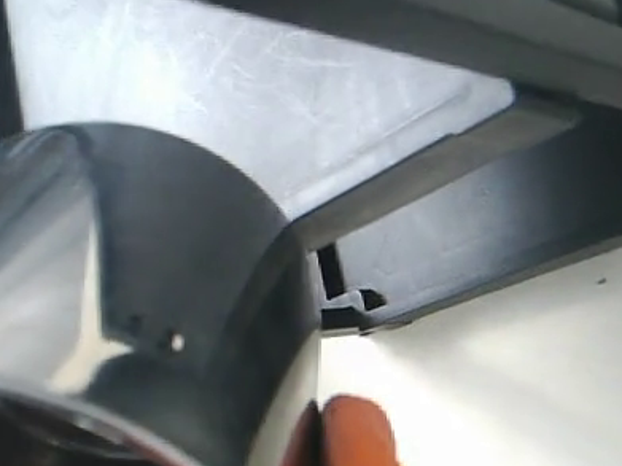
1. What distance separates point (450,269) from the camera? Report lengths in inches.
Approx. 15.1 in.
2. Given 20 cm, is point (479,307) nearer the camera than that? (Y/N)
N.
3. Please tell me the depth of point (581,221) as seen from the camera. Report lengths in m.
Approx. 0.325 m.
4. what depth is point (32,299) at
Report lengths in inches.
Approx. 3.4 in.
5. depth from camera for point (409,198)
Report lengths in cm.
Approx. 17.8 cm.
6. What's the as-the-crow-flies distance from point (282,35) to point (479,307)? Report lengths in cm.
Approx. 22.1 cm.
